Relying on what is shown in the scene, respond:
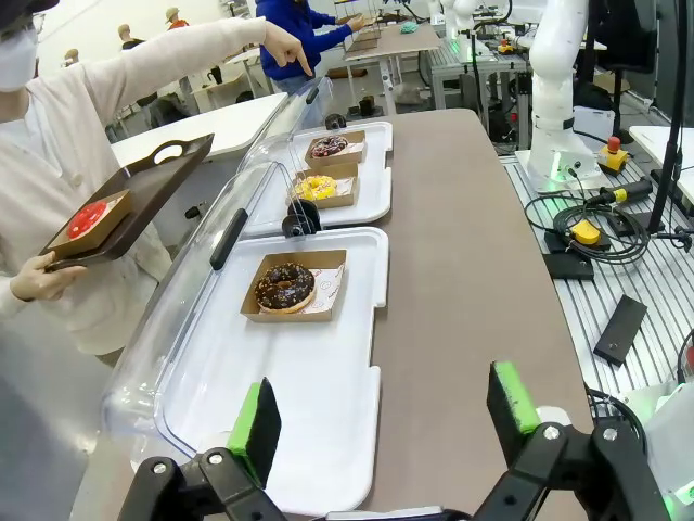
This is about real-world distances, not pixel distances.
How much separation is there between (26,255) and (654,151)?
1.51m

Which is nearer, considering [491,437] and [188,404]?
[491,437]

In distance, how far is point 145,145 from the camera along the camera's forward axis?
159.1 centimetres

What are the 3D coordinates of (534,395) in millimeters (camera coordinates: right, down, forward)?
(216, 149, 401)

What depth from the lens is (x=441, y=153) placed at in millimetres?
864

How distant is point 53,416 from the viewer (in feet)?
4.98

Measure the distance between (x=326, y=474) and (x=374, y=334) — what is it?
0.657 feet

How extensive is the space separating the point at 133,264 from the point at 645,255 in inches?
43.37

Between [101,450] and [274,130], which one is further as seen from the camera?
[274,130]

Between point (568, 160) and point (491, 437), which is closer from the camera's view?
point (491, 437)

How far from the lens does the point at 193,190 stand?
1.82m

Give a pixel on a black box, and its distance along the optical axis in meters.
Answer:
(621, 328), 0.563 meters

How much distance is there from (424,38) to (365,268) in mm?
2388

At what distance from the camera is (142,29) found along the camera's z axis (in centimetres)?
356.3

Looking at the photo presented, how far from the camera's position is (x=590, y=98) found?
2065 millimetres

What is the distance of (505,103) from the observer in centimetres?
264.7

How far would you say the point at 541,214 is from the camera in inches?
33.71

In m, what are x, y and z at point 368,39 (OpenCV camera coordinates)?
(0.164, -1.699, 2.617)
